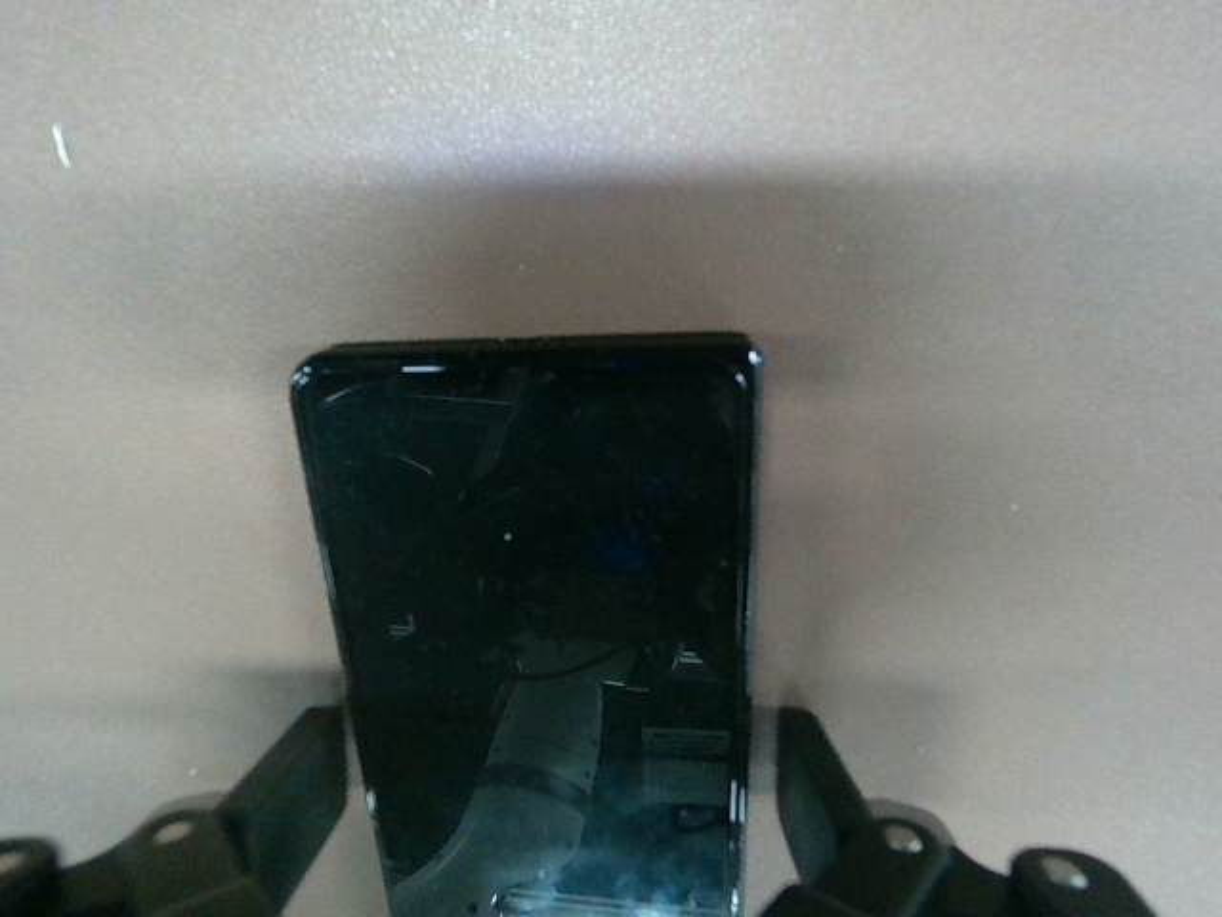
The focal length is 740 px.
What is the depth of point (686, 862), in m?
0.140
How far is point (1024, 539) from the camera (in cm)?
12.7
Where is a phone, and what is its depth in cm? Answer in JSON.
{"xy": [531, 505], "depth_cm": 11.7}
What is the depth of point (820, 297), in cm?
11.4
